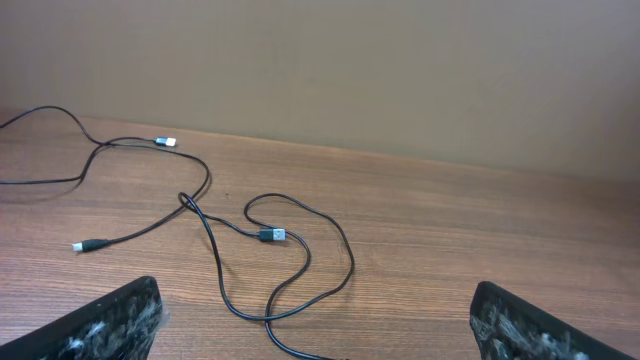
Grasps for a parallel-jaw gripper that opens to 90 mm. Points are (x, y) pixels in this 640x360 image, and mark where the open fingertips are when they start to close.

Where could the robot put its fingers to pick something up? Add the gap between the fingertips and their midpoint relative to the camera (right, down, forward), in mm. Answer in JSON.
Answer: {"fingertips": [[240, 232], [300, 243]], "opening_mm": 71, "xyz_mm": [-57, 65, 373]}

